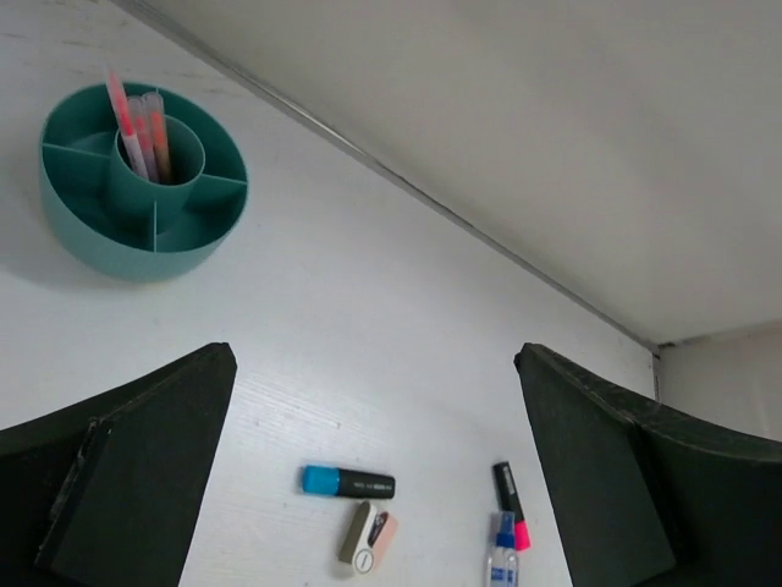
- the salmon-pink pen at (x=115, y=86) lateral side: left
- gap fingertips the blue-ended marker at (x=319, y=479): 351mm
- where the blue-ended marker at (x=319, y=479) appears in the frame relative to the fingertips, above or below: below
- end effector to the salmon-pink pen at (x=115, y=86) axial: 245mm
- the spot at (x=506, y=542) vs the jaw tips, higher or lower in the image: lower
